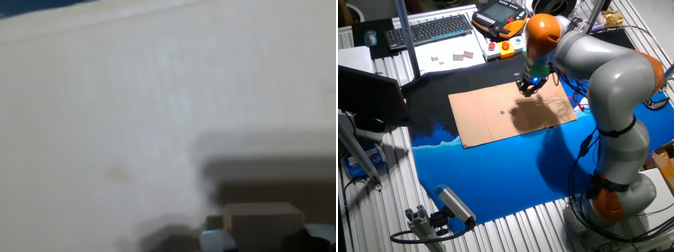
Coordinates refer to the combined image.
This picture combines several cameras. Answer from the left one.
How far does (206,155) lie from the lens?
0.30 metres

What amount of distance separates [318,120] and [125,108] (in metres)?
0.12

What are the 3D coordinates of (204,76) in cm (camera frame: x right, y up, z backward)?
(2.2, 3.0, -30.3)

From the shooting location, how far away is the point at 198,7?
30.1cm

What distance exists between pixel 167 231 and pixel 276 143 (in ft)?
0.28

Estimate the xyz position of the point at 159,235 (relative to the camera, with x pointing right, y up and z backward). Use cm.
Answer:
(-0.5, -6.7, -30.8)

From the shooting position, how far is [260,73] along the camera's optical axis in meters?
0.30

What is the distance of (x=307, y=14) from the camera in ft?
0.98

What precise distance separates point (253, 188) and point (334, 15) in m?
0.11

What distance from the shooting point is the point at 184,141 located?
1.001ft

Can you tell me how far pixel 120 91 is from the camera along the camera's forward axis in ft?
1.00

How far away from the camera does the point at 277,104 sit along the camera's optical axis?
30.2 centimetres

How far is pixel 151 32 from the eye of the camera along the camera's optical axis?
0.30m
